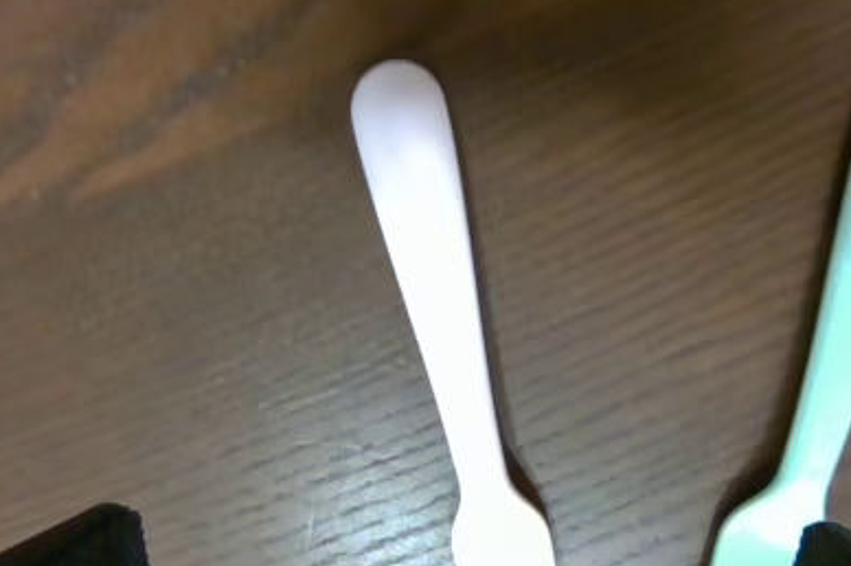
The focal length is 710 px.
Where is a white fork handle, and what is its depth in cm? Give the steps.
Location: (404, 134)
Edges: (389, 61), (474, 489)
Size in pixels = sqrt((474 - 389)**2 + (489 - 61)**2) = 436 px
Actual size ~ 10.7 cm
Distance = focal length * actual size / size in pixels = 710 * 10.7 / 436 = 17.4 cm
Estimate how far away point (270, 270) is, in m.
0.180
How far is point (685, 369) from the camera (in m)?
0.177
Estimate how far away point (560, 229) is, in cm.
17.3
